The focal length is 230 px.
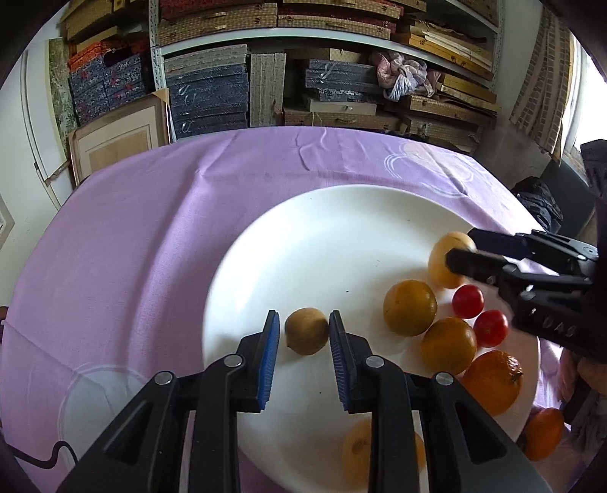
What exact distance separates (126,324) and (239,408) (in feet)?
0.497

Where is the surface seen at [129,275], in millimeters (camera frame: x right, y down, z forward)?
(-170, 17, 180)

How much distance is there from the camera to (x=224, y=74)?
2.536 feet

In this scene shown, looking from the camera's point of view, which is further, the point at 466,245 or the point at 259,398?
the point at 466,245

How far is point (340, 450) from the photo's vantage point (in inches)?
3.84

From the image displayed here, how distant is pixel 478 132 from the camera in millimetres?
1026

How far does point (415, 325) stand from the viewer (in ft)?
0.419

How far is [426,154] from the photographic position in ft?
1.282

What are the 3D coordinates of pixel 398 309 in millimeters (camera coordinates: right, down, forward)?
(57, 31, 132)

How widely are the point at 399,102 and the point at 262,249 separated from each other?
3.924ft

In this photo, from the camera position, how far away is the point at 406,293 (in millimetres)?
132

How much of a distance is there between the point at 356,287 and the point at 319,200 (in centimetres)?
8.3

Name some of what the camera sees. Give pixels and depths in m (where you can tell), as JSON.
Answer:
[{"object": "white plate", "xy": [326, 235], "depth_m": 0.200}, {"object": "small brown kiwi", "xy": [306, 331], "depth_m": 0.120}, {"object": "pear", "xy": [439, 267], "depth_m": 0.155}, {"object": "orange", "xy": [493, 381]}]

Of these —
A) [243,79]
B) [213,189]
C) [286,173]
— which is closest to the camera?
[213,189]

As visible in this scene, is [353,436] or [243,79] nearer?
[353,436]

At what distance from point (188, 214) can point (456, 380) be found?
25.7cm

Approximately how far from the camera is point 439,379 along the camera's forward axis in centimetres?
6.4

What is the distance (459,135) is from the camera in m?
1.037
